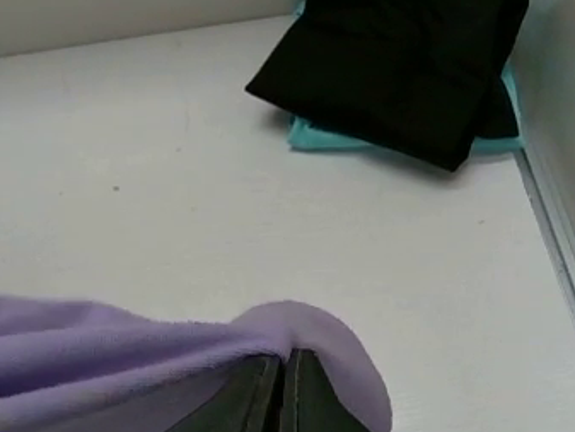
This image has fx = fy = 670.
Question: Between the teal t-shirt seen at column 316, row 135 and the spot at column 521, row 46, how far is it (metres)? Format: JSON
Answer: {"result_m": 0.231}

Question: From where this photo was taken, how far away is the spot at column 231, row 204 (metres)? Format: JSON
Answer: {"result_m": 0.641}

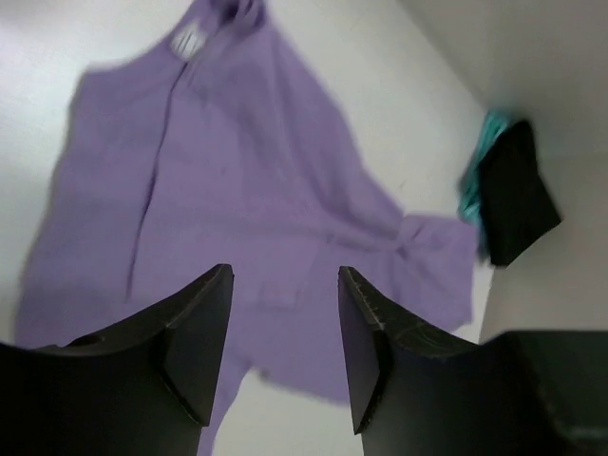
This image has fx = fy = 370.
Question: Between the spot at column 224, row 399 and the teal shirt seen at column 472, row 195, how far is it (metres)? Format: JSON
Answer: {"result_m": 0.523}

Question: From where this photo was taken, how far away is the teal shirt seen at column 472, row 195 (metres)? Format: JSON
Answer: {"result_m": 0.647}

